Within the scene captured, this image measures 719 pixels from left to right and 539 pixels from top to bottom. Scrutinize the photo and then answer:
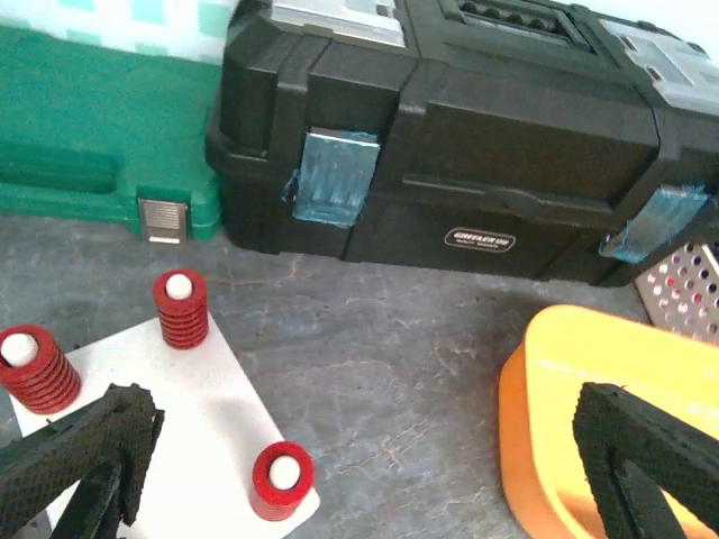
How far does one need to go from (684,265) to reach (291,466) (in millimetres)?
379

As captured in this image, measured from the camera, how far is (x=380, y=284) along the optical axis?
0.38 meters

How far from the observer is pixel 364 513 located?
0.27 meters

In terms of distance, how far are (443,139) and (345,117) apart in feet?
0.22

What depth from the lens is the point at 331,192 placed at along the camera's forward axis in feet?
1.01

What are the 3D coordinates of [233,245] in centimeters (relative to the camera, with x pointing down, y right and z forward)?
(-2.5, -11.2, 36.9)

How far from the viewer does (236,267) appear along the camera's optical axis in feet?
1.17

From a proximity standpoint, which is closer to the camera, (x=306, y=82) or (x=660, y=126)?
(x=306, y=82)

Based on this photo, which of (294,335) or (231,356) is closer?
(231,356)

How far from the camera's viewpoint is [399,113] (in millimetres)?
264

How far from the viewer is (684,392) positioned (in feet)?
1.22

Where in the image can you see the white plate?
(170, 431)

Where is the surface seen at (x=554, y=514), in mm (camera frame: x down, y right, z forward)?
(134, 105, 242)

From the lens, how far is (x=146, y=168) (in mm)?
326

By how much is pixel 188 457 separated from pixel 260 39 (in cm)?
24.6

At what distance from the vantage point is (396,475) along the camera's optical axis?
0.29 m

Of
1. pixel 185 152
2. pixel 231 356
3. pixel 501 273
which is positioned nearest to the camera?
pixel 231 356

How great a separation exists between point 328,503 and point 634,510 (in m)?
0.23
